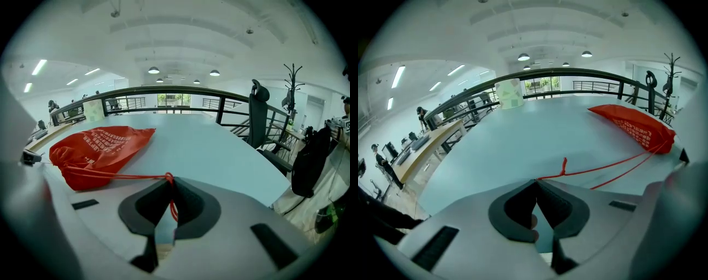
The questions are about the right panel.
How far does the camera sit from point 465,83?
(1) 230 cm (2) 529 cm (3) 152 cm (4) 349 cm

(4)

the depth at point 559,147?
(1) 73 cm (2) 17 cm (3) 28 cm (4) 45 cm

(2)

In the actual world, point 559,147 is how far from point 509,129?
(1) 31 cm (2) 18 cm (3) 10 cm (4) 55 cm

(2)

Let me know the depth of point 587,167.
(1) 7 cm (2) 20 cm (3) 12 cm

(3)

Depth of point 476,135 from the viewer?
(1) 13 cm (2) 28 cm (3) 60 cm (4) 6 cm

(2)

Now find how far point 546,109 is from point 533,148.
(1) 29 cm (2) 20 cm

(1)

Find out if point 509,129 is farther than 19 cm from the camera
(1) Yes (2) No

(1)

